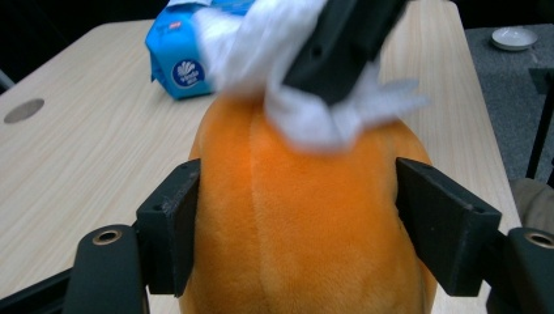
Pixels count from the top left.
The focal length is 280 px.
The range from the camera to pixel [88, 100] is 352 millimeters.
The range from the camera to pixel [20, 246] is 222 millimeters.
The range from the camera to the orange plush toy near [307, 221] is 64 millimeters.
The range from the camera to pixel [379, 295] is 60 millimeters.
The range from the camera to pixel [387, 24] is 75 millimeters.
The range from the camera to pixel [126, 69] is 389 millimeters.
